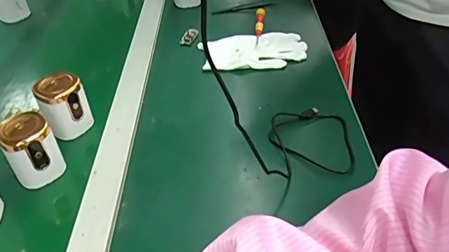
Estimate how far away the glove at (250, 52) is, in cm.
68.0
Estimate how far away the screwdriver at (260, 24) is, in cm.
71.5
